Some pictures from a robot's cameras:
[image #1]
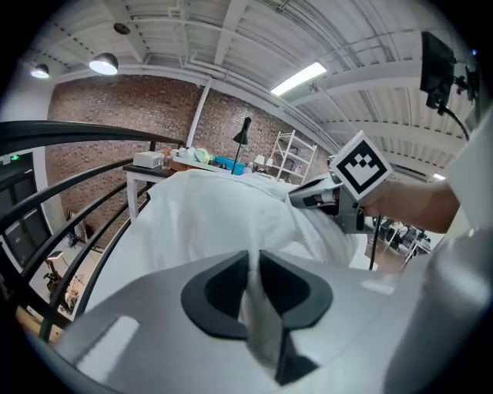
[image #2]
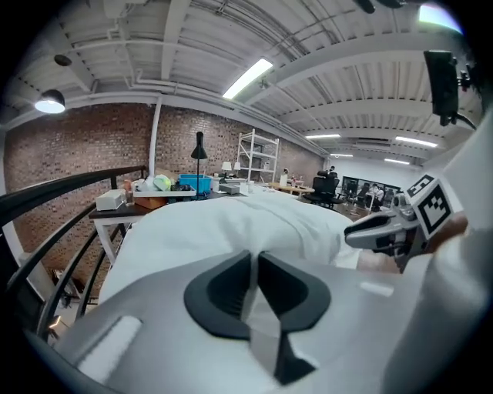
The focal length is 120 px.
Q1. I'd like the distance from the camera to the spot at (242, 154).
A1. ~322 centimeters

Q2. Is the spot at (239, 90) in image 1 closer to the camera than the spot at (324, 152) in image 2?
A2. yep

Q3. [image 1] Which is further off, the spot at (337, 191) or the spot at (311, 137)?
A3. the spot at (311, 137)

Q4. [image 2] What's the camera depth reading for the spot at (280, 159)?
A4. ~427 centimeters

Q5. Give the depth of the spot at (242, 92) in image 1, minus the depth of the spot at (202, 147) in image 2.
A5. 151 centimeters

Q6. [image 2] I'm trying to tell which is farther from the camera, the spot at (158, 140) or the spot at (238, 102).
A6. the spot at (238, 102)

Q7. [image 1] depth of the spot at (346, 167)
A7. ~12 centimeters

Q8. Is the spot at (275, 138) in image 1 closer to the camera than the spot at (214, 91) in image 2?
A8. nope

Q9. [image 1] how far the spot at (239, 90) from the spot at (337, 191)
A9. ~333 centimeters

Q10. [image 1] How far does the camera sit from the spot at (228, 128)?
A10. ~258 centimeters

